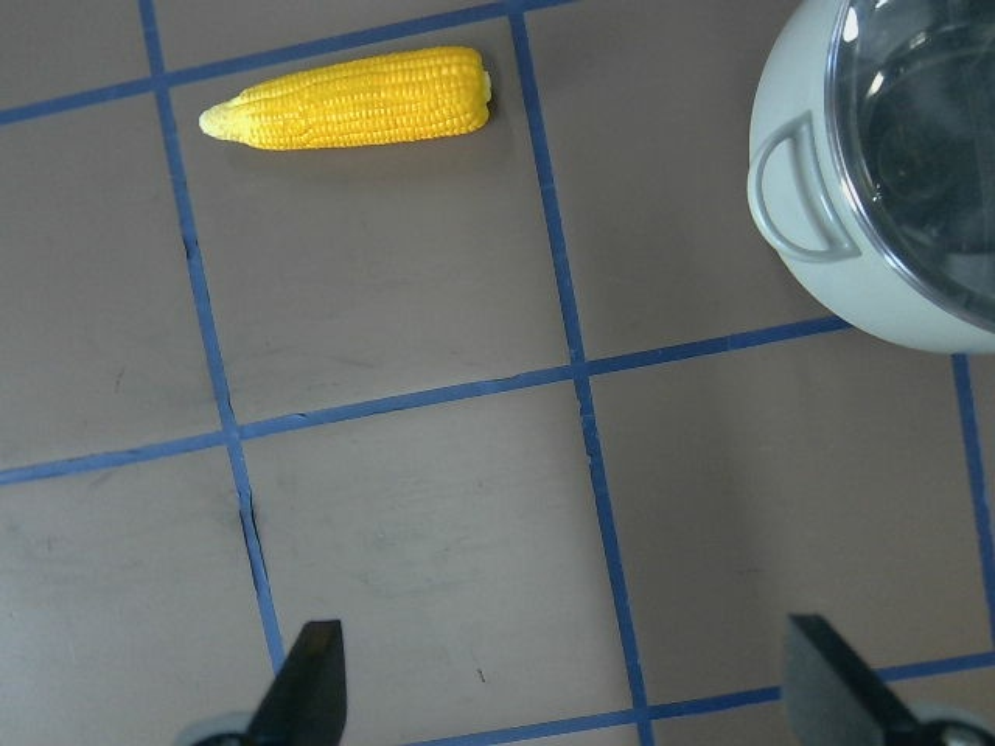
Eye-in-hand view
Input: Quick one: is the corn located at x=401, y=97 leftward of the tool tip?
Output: Yes
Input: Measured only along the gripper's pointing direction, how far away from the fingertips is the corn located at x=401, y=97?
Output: Roughly 285 mm
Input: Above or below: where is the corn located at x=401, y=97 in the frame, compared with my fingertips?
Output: Above
